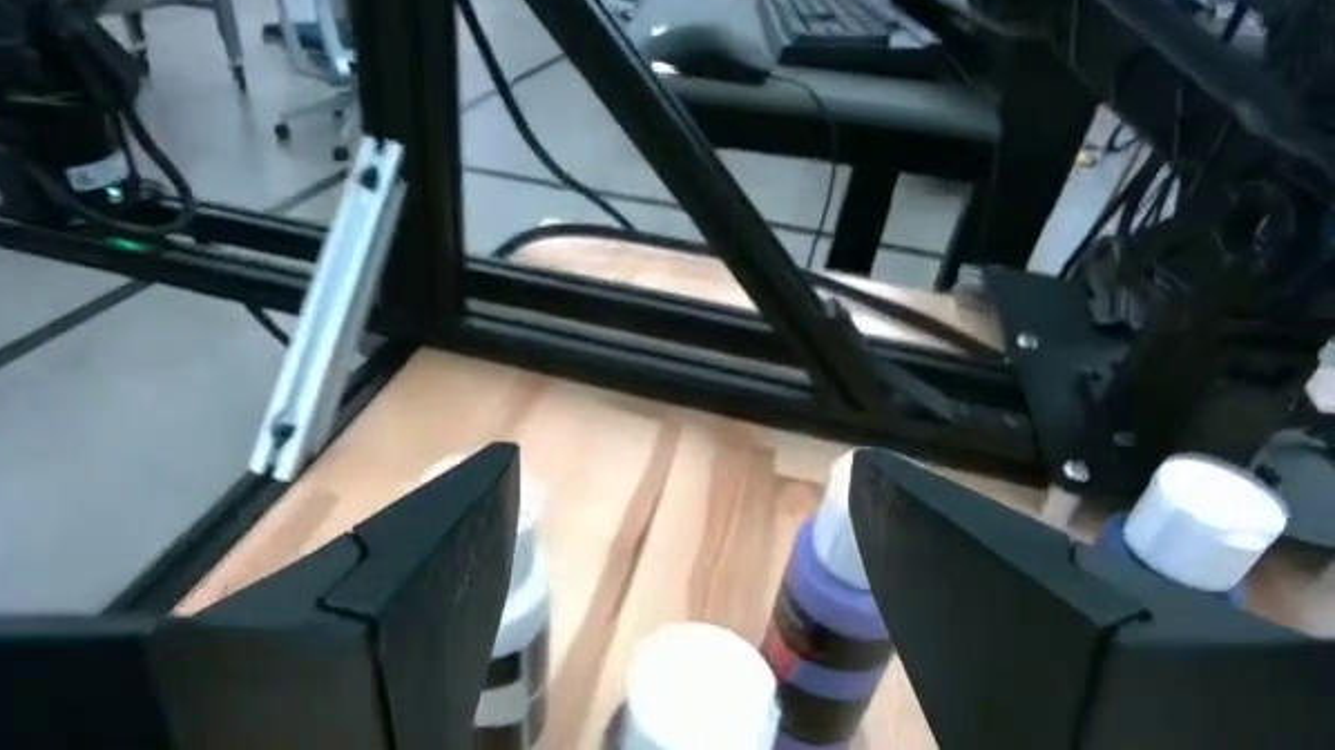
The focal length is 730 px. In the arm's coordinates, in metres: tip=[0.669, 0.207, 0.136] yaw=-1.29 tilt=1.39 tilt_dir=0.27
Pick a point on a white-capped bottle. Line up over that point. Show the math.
White-capped bottle: at (686, 690)
Spot straight below the gripper: (665, 657)
Gap right in the image ≈ 0.003 m
Gap up in the image ≈ -0.006 m
Image right, in the arm's axes = (cos(yaw), sin(yaw)) = (cos(-1.29), sin(-1.29)) = (0.277, -0.961)
Image up, in the arm's axes = (-sin(yaw), cos(yaw)) = (0.961, 0.277)
Move = gap right · image right + gap up · image up = 0.003 · (0.277, -0.961) + (-0.006) · (0.961, 0.277) = (-0.005, -0.005) m
New position = tip + move = (0.669, 0.207) + (-0.005, -0.005) = (0.664, 0.202) m
Distance to move = √((-0.005)² + (-0.005)²) = 0.007 m
Lined up before moving (within 0.02 m)? 0.007 < 0.02, so yes
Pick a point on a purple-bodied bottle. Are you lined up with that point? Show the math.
Purple-bodied bottle: at (822, 594)
Spot straight below the gripper: (665, 657)
Gap right in the image ≈ 0.044 m
Gap up in the image ≈ 0.039 m
Image right, in the arm's axes = (cos(yaw), sin(yaw)) = (cos(-1.29), sin(-1.29)) = (0.277, -0.961)
Image up, in the arm's axes = (-sin(yaw), cos(yaw)) = (0.961, 0.277)
Move = gap right · image right + gap up · image up = 0.044 · (0.277, -0.961) + 0.039 · (0.961, 0.277) = (0.050, -0.031) m
New position = tip + move = (0.669, 0.207) + (0.050, -0.031) = (0.719, 0.176) m
Distance to move = √(0.050² + (-0.031)²) = 0.059 m
Lined up (within 0.02 m)? 0.059 ≥ 0.02, so no
